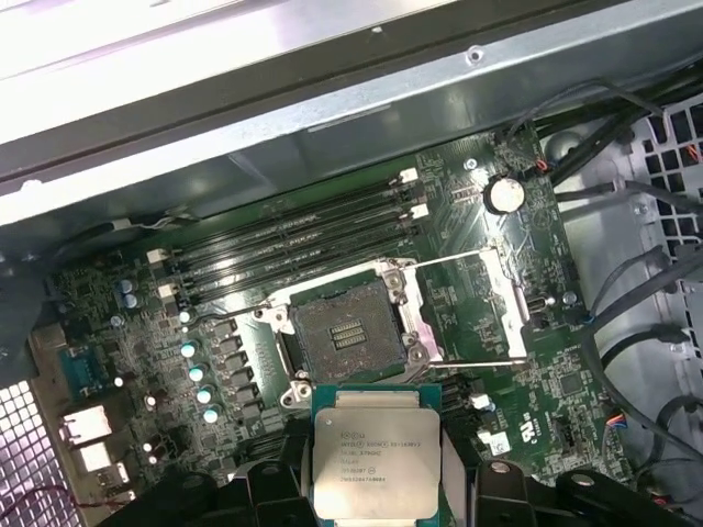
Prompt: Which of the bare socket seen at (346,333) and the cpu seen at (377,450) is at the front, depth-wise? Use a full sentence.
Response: When the bare socket seen at (346,333) and the cpu seen at (377,450) are compared by distance to the camera, the closer is the cpu.

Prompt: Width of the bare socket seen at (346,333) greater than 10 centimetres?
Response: no

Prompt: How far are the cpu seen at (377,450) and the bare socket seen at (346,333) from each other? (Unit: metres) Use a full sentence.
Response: Going straight from the cpu seen at (377,450) to the bare socket seen at (346,333) covers 0.121 metres.

